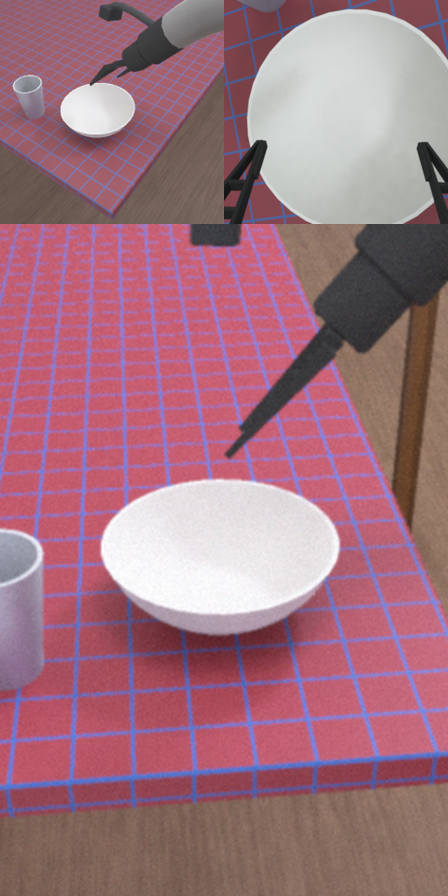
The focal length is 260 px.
- I want to know how far pixel (334, 10) is from the camera. Answer in centimetres.
- 26.7 cm
- Depth-wise, which is further back, pixel (428, 90) or the bowl at (355, 118)?
- the bowl at (355, 118)
- what's the real distance pixel (334, 10) to the bowl at (355, 118)
Answer in centimetres.
- 11.2 cm
- Work out which of pixel (400, 121) and pixel (412, 200) is closer to the camera.
- pixel (412, 200)
- What depth would a depth sensor at the camera report for pixel (343, 204), in centimetres?
- 23.2 cm
- Along the viewing direction, how far away is pixel (337, 35), in centimetres?
- 23.2 cm
